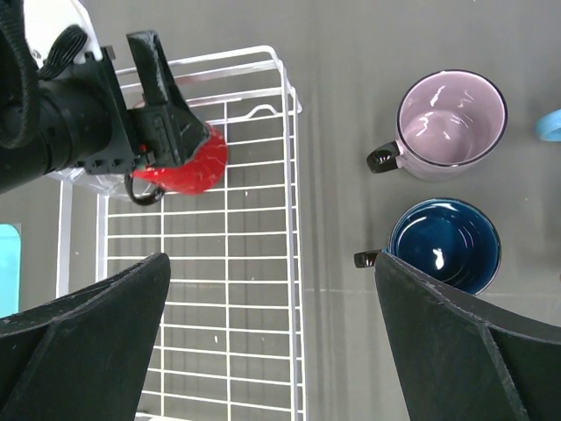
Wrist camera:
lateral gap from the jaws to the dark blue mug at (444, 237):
Right 17.9 cm.
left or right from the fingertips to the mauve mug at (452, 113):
Right.
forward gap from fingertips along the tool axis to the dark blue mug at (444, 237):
13.3 cm.
